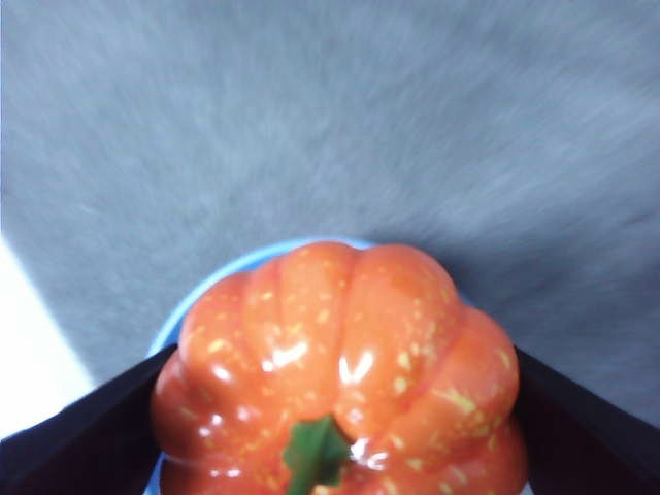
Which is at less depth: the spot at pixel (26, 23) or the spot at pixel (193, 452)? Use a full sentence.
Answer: Of the spot at pixel (26, 23) and the spot at pixel (193, 452), the one in front from the camera's view is the spot at pixel (193, 452).
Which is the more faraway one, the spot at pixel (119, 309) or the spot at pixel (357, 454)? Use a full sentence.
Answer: Of the spot at pixel (119, 309) and the spot at pixel (357, 454), the one with the larger depth is the spot at pixel (119, 309).
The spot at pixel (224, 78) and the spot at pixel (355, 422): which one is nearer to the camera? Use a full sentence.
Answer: Of the two, the spot at pixel (224, 78) and the spot at pixel (355, 422), the one nearest the camera is the spot at pixel (355, 422).
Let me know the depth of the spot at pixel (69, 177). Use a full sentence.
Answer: The z-distance from the camera to the spot at pixel (69, 177) is 24.2 cm.
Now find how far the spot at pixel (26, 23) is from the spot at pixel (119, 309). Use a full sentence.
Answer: Going straight from the spot at pixel (119, 309) to the spot at pixel (26, 23) covers 16.8 cm.
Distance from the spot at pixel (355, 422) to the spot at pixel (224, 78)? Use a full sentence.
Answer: Going straight from the spot at pixel (224, 78) to the spot at pixel (355, 422) covers 20.8 cm.
